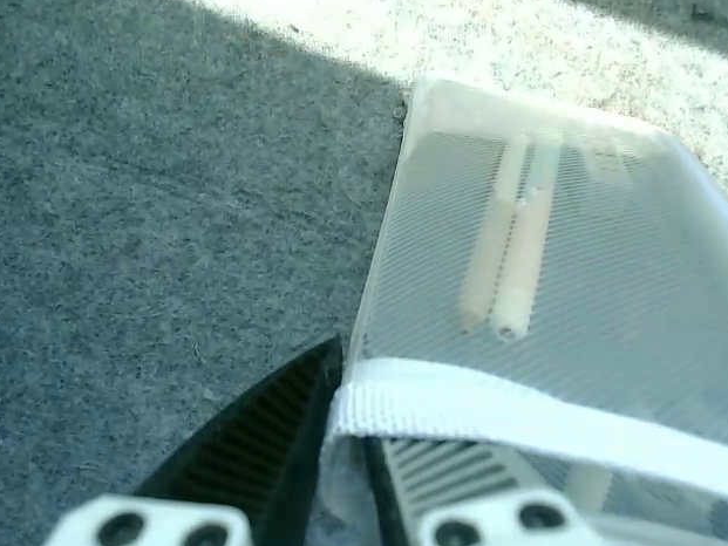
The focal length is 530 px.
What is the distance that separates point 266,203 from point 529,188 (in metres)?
0.128

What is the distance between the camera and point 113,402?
269 mm

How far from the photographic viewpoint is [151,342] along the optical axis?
269mm

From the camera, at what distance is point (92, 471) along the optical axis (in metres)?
0.270

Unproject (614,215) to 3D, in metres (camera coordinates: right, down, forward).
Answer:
(0.114, -0.026, 0.242)

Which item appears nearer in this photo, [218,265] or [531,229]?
[531,229]

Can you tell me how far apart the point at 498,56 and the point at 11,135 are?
24.8 centimetres

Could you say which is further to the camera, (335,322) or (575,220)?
(335,322)

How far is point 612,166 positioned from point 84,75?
0.263 meters

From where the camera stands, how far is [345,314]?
0.271m

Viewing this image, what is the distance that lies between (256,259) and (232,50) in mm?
105

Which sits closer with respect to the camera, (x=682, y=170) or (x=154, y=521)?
(x=154, y=521)

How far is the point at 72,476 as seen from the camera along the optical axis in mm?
269

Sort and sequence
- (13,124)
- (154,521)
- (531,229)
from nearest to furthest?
(154,521), (531,229), (13,124)

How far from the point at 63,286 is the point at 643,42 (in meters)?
0.318

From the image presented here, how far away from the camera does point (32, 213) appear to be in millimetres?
266

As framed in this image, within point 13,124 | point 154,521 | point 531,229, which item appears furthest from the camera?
point 13,124

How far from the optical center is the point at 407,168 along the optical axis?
25.8cm

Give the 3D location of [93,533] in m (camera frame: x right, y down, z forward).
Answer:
(-0.036, 0.034, 0.069)

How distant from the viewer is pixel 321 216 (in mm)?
270

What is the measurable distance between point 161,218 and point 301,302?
8.3 centimetres

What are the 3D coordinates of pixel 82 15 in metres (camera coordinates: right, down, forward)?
(-0.140, -0.128, 0.264)

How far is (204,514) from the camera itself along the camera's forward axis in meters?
0.074
